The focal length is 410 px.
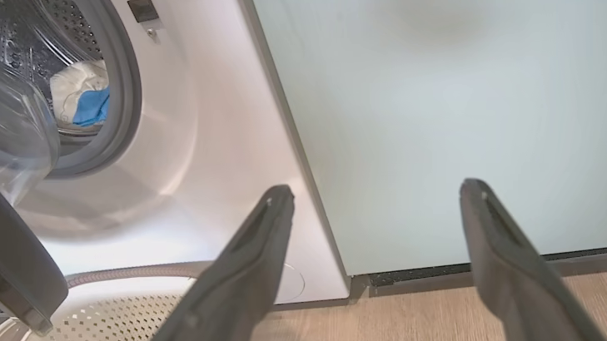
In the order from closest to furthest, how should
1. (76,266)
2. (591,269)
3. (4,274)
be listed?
(4,274)
(591,269)
(76,266)

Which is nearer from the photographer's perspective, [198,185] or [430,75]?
[430,75]

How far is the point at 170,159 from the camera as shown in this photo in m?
0.505

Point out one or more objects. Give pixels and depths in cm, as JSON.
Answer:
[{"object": "big white washing machine", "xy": [205, 118], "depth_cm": 44.1}]

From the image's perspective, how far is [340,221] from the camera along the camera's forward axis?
51.1 cm

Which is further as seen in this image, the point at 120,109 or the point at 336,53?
the point at 120,109

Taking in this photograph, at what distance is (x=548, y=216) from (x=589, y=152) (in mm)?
101

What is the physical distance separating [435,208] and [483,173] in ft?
0.243

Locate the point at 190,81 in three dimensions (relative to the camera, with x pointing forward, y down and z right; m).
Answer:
(0.424, -0.089, -0.111)

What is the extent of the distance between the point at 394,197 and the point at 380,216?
36 mm

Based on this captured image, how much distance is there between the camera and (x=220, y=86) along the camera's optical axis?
0.414 metres

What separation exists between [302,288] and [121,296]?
265mm

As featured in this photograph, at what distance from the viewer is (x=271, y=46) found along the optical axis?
37.7 cm

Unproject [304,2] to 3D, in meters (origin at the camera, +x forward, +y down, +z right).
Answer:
(0.348, -0.146, 0.000)

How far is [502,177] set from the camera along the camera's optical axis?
436 millimetres

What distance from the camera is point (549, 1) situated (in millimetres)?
312

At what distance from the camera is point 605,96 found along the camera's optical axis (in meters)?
0.357

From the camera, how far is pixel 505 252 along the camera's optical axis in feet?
0.242
